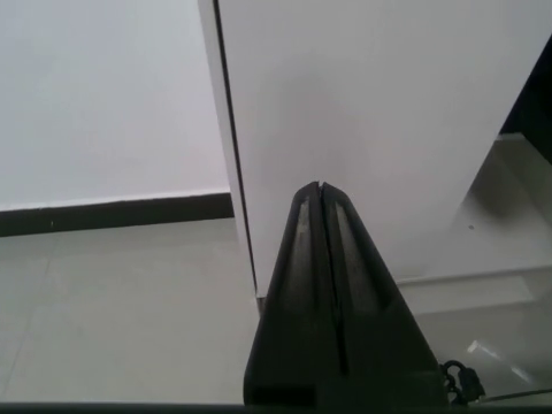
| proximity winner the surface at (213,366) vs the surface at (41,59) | the surface at (41,59) |
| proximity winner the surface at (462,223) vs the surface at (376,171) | the surface at (376,171) |
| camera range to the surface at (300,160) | 28.1 centimetres |
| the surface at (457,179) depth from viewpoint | 31.0 centimetres |
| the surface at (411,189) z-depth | 31.6 centimetres |
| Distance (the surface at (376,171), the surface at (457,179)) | 7.3 centimetres |
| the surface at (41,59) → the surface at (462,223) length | 53.3 centimetres |
